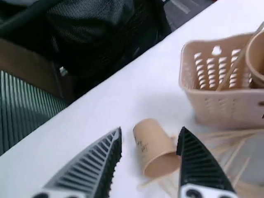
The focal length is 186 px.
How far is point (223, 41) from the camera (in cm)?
22.9
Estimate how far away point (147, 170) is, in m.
0.320
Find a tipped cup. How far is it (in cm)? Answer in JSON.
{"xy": [154, 149], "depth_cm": 28.7}
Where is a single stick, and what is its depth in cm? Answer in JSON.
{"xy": [233, 68], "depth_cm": 24.3}
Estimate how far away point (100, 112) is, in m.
0.455
